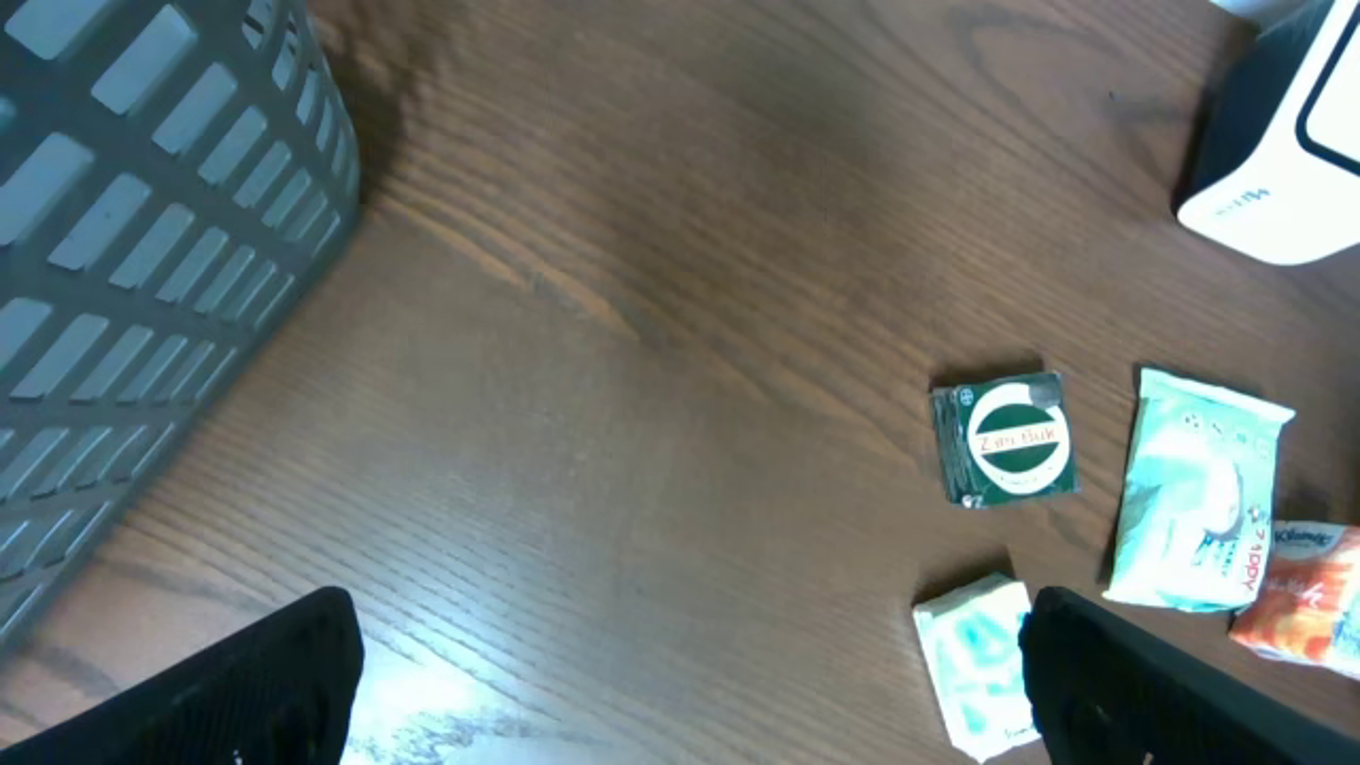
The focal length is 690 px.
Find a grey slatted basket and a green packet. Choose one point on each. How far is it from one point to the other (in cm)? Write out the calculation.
Grey slatted basket: at (181, 147), depth ~ 18.2 cm
Green packet: at (1004, 434), depth ~ 34.4 cm
Offset in the image plane ~ 30.7 cm
Depth offset = 34.4 - 18.2 = 16.2 cm
Distance = sqrt(offset in the image plane**2 + depth offset**2) = sqrt(30.7**2 + 16.2**2) = 34.7 cm
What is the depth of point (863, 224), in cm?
37.3
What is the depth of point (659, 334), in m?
0.349
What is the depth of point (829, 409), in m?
0.359
